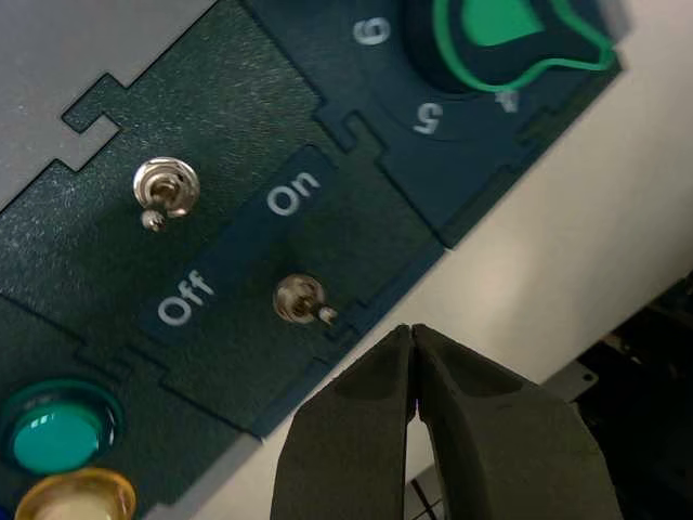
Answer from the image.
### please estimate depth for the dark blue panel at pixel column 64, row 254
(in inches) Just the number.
5.3

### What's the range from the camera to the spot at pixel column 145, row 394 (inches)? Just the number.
6.1

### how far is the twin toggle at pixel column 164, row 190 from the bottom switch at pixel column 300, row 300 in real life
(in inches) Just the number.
2.1

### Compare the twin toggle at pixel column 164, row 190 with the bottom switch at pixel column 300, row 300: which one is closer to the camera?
twin toggle

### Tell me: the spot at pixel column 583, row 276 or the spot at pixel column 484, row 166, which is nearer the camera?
spot at pixel column 484, row 166

